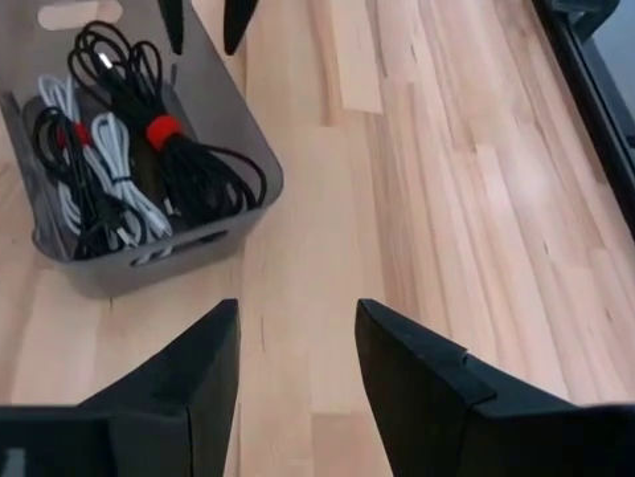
fingers-to-grey translucent tray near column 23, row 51 vertical offset, tool frame	up by 0.08 meters
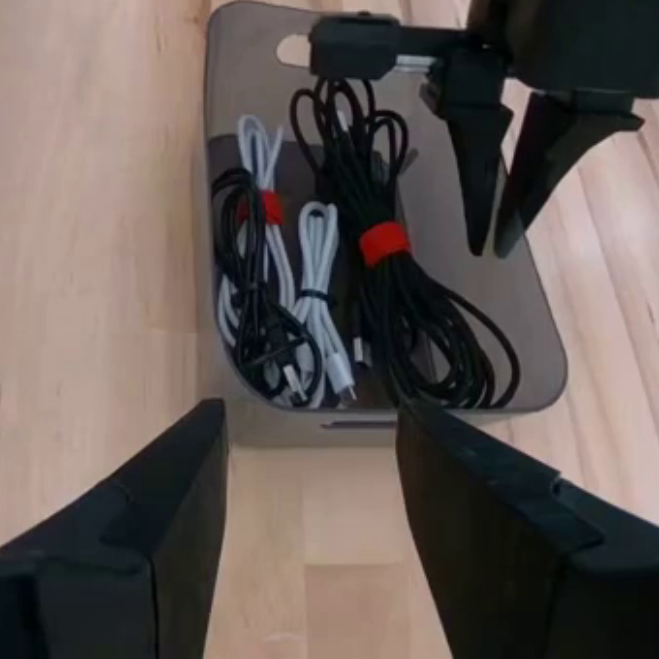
fingers-to-grey translucent tray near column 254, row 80 vertical offset, tool frame	up by 0.06 meters
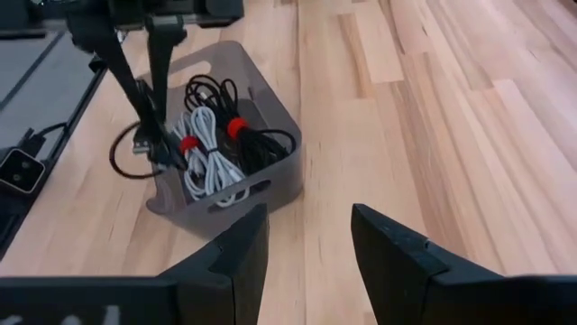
fingers-to-grey translucent tray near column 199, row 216 vertical offset, tool frame	down by 0.07 meters
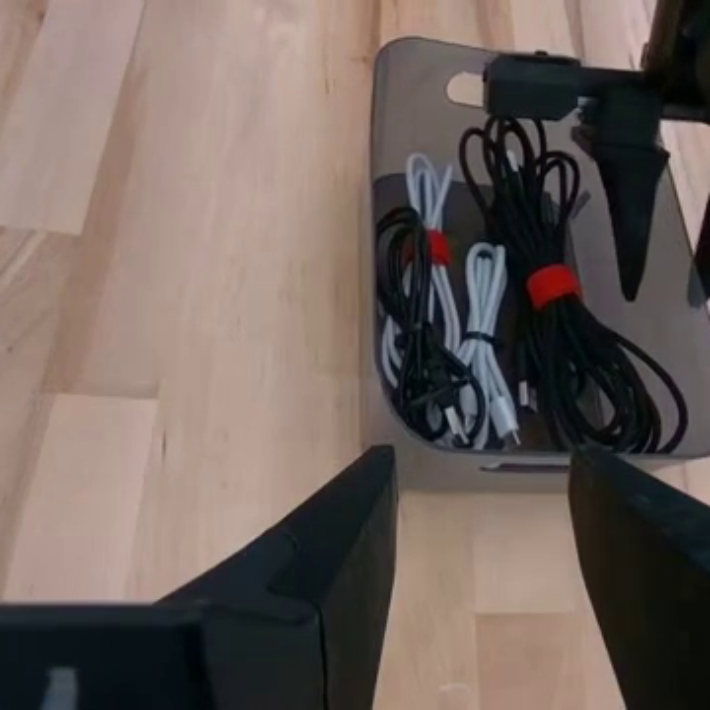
fingers-to-grey translucent tray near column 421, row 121 vertical offset, tool frame	up by 0.06 meters
